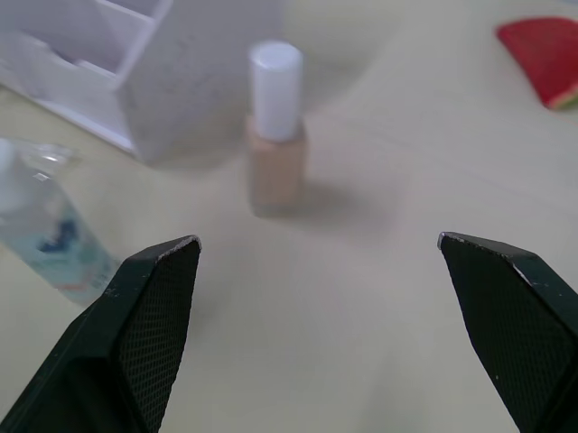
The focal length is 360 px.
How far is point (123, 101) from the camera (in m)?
0.219
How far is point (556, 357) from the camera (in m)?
0.059
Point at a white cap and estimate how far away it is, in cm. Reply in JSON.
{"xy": [275, 60], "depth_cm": 16.2}
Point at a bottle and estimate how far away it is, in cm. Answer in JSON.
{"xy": [42, 227], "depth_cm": 14.6}
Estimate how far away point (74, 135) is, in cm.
27.0
